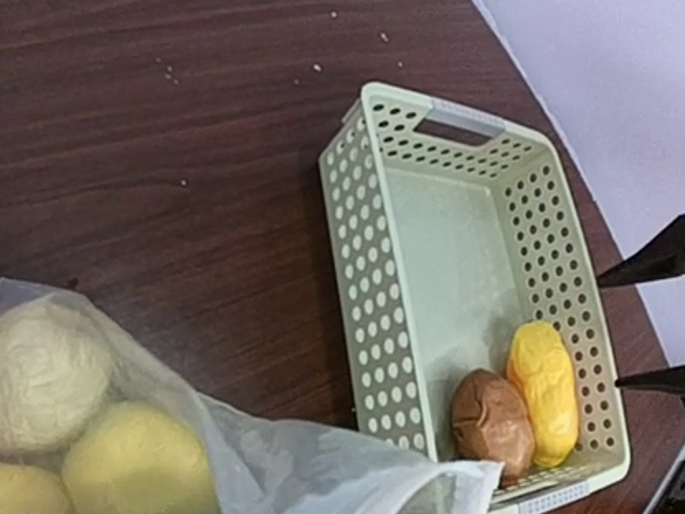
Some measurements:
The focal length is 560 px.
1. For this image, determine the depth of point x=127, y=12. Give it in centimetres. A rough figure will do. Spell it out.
thirty-nine centimetres
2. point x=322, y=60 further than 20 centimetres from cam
yes
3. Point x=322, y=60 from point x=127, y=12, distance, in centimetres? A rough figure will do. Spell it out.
eighteen centimetres
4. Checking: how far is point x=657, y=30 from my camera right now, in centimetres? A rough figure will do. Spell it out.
fifty-seven centimetres
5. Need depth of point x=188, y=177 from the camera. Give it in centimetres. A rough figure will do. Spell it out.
thirty-seven centimetres
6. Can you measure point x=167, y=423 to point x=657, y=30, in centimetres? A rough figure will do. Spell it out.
sixty-eight centimetres
